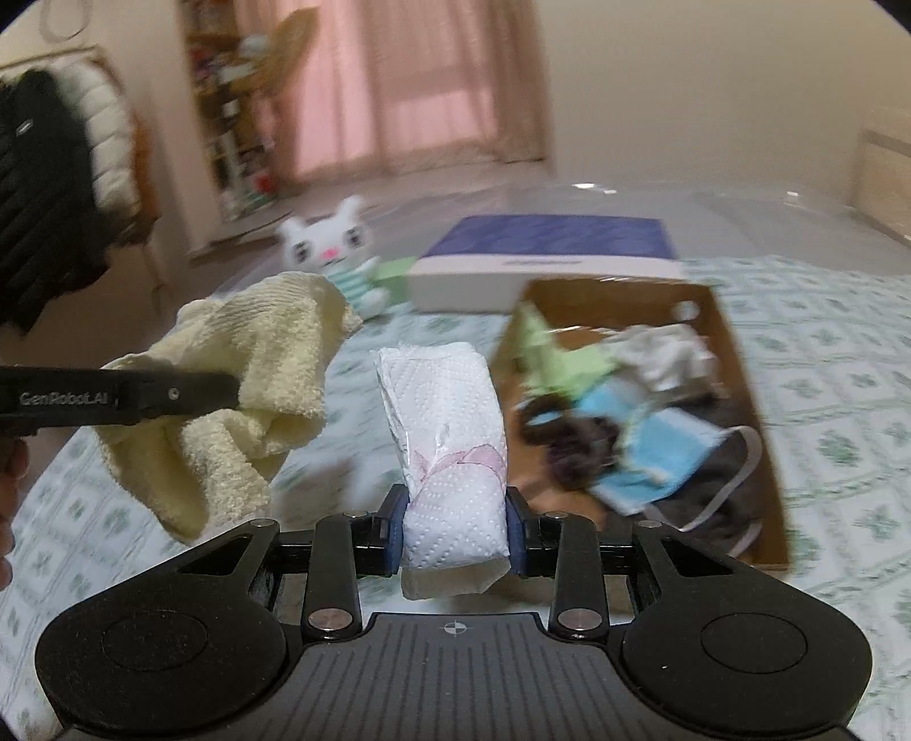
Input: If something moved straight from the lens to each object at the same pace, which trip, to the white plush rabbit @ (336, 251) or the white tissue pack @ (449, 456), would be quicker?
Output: the white tissue pack
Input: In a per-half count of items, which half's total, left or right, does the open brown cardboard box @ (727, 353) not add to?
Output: left
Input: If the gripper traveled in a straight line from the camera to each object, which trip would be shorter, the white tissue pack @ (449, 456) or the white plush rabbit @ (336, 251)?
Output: the white tissue pack
